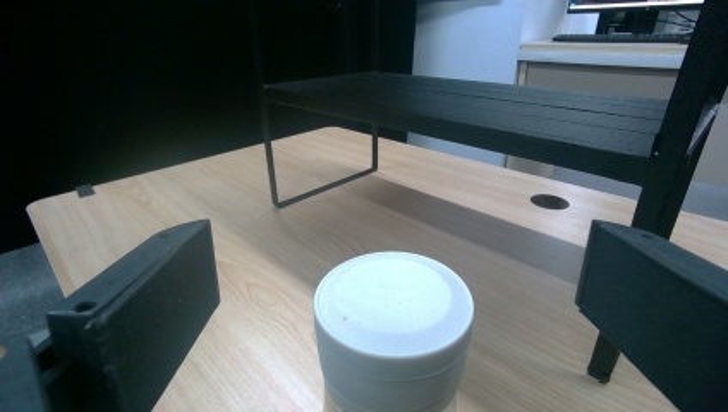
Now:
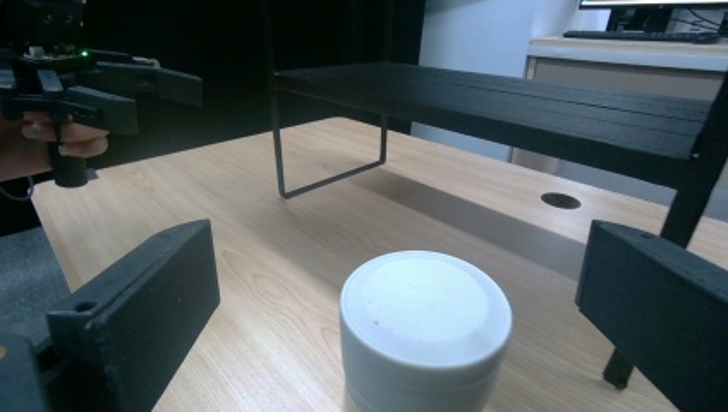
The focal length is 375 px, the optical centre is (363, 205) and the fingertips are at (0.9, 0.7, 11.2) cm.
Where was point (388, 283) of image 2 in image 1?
[359, 281]
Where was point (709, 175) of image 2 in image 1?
[671, 172]
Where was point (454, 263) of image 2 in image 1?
[423, 262]
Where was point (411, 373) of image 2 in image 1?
[374, 363]
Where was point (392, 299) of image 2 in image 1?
[362, 296]
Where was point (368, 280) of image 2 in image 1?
[340, 280]
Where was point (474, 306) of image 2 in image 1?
[438, 300]
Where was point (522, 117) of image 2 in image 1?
[499, 122]
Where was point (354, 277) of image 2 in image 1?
[328, 278]
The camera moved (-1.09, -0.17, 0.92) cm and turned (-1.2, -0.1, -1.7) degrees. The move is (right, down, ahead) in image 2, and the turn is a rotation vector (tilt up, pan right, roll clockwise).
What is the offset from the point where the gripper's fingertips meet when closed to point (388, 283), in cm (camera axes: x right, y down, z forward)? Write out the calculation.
Match in image 1: (359, 281)
Lens distortion: small
With the camera's turn undone = (359, 281) rotated by (1.2, 0.1, 1.7) degrees = (358, 273)
Disparity in x = 358 - 388 = -30 px
Pixels from centre = 358 - 363 = -5 px
Depth = (focal length * move right - pixels from centre * move ahead) / disparity = (375 * (-1.09) - (-5) * 0.92) / (-30) = (-408.75 - (-4.6)) / (-30) = -404.15 / (-30) = 13.5 cm
Right of the camera = (x - centre x) * depth / focal length = (388 - 363) * 13.5 / 375 = 0.9 cm
Down from the camera = (y - centre y) * depth / focal length = (283 - 205) * 13.5 / 375 = 2.8 cm
From the fingertips = (right, down, depth) - fingertips = (0.9, 2.8, 13.5) - (0.9, 0.7, 11.2) = (0.0, 2.1, 2.3) cm
Between the fingers? no
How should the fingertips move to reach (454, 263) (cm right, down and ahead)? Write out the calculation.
Match in image 1: (423, 262)
Lens distortion: small
With the camera's turn undone = (423, 262) rotated by (1.2, 0.1, 1.7) degrees = (422, 256)
Disparity in x = 422 - 454 = -32 px
Pixels from centre = 422 - 363 = 59 px
Depth = (focal length * move right - pixels from centre * move ahead) / disparity = (375 * (-1.09) - 59 * 0.92) / (-32) = (-408.75 - 54.28) / (-32) = -463.03 / (-32) = 14.5 cm
Right of the camera = (x - centre x) * depth / focal length = (454 - 363) * 14.5 / 375 = 3.5 cm
Down from the camera = (y - centre y) * depth / focal length = (263 - 205) * 14.5 / 375 = 2.2 cm
From the fingertips = (right, down, depth) - fingertips = (3.5, 2.2, 14.5) - (0.9, 0.7, 11.2) = (2.6, 1.5, 3.3) cm
Between the fingers? no
